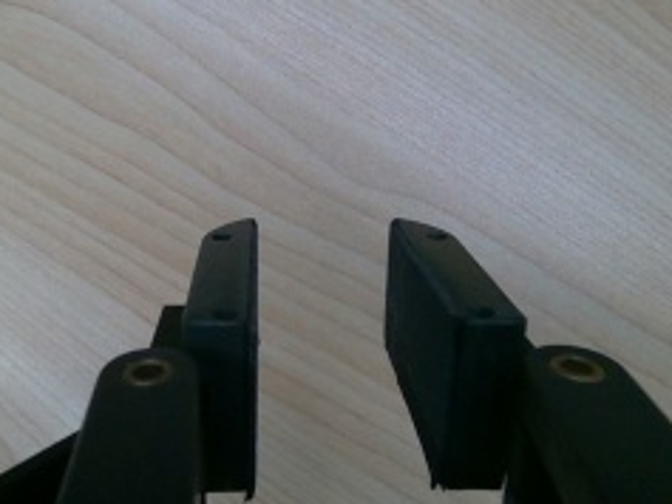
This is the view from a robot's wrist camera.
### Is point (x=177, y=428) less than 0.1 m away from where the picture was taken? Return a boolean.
True

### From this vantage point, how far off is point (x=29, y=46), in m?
0.178 m.

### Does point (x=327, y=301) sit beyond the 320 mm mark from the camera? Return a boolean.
False

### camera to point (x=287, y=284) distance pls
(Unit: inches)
7.1 in.

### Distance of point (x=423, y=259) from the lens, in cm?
9.2 cm.

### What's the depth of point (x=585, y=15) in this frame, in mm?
199 mm.

